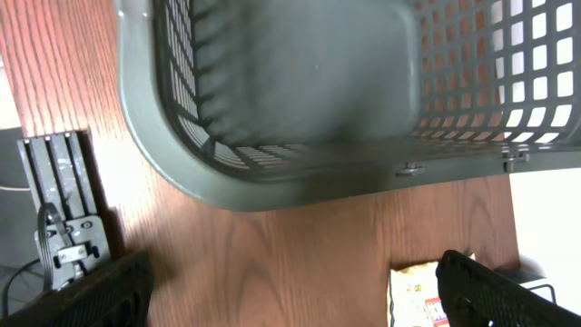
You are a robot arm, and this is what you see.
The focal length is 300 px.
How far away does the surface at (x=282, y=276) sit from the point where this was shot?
0.469 m or so.

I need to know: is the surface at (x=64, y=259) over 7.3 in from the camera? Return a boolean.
True

